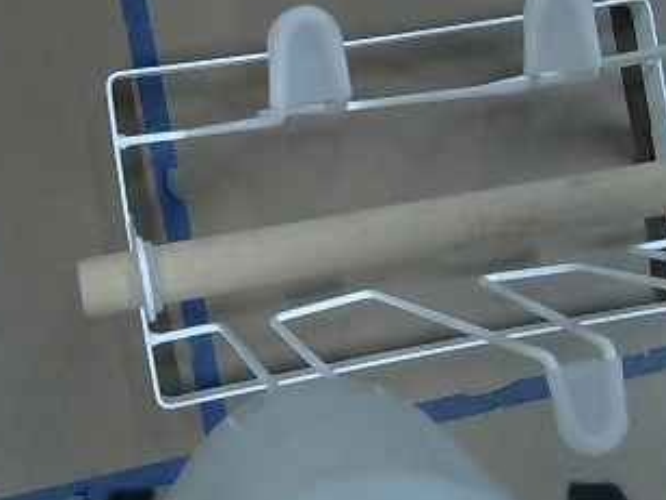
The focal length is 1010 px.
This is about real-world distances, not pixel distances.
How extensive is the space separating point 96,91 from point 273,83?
0.540 feet

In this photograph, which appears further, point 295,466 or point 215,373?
point 215,373

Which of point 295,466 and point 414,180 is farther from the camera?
point 414,180

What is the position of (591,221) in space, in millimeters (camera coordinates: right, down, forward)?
(64, -7, 252)

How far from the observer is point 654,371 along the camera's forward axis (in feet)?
1.462

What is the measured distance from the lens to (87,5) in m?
0.391

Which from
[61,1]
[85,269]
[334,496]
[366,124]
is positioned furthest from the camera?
[366,124]

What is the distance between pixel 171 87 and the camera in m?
0.398

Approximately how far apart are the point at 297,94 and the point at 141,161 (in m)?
0.161

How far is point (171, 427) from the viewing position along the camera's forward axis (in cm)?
40.6

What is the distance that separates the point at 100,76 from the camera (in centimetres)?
39.4

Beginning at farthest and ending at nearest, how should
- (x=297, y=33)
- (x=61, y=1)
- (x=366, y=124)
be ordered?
(x=366, y=124) > (x=61, y=1) > (x=297, y=33)

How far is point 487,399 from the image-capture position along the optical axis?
16.98 inches

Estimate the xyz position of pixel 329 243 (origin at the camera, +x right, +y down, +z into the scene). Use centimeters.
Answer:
(-0.1, -0.2, 23.7)

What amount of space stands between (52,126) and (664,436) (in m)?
0.289

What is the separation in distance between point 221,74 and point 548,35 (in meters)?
0.175

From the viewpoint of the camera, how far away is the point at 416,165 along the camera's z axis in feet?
1.380

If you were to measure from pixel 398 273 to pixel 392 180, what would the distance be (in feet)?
0.127

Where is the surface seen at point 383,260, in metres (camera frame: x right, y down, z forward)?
(0.012, 0.002, 0.242)

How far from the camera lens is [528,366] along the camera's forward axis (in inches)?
17.10

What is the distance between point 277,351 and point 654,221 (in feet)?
0.565

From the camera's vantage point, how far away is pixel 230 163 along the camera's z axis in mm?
405

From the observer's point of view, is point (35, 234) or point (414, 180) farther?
point (414, 180)
